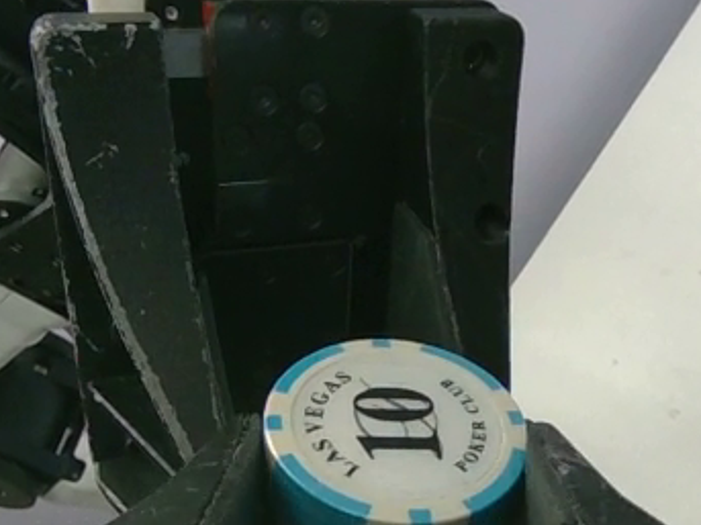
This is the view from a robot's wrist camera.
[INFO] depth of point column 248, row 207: 0.191 m
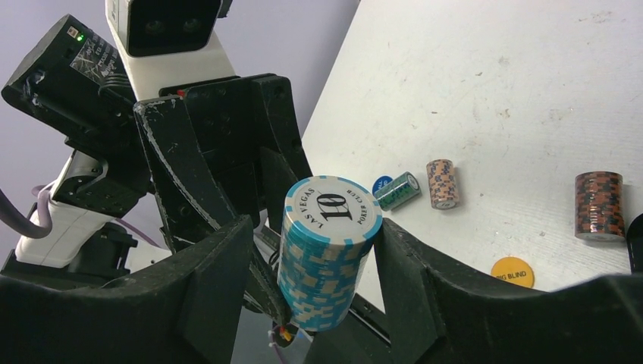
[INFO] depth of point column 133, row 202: 0.288 m
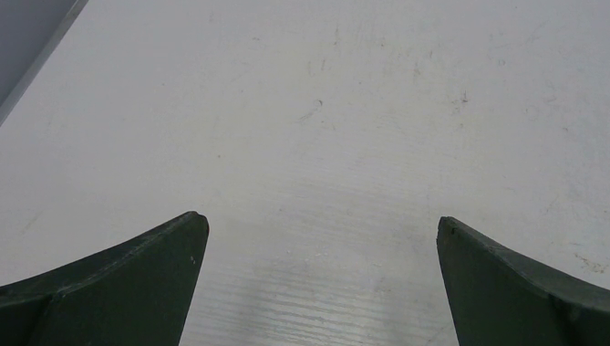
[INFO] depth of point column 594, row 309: 0.059 m
